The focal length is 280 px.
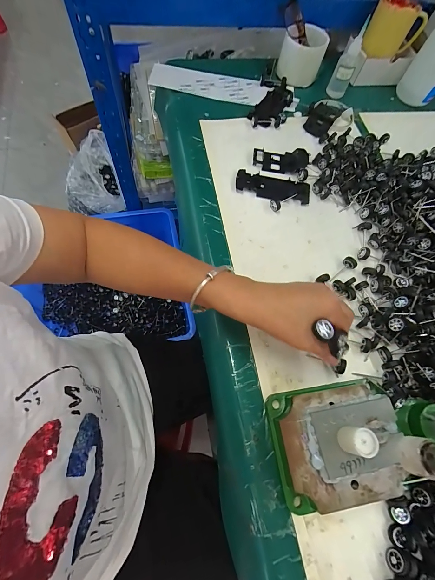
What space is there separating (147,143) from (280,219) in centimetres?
53.8

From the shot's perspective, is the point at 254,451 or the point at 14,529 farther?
the point at 254,451

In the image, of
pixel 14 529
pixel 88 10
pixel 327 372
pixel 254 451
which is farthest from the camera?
pixel 88 10

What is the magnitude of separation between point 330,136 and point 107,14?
0.474m

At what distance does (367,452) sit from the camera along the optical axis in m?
0.261

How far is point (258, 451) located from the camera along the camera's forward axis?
31.5 cm

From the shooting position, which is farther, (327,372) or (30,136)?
(30,136)

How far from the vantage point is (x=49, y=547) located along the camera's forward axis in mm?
185

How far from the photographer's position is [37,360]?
210 mm

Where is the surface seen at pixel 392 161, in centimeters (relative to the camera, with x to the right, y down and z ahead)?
(32.4, -23.8, 50.8)

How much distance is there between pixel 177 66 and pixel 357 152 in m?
0.408

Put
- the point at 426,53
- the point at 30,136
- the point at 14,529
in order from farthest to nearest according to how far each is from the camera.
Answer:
the point at 30,136 > the point at 426,53 > the point at 14,529

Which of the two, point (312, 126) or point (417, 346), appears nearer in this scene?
point (417, 346)

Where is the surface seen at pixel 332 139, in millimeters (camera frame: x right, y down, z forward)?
(217, -283, 514)

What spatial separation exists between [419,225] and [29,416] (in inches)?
21.56

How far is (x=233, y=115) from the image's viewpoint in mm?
534

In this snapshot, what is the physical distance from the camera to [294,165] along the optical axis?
18.84 inches

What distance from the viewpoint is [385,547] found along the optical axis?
0.951ft

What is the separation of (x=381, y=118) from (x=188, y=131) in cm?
41.9

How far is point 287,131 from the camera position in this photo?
1.733 ft

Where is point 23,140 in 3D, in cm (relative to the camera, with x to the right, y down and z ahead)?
(-103.3, -79.8, 145.7)

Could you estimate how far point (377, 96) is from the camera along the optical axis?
612 millimetres

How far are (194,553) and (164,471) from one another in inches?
4.90
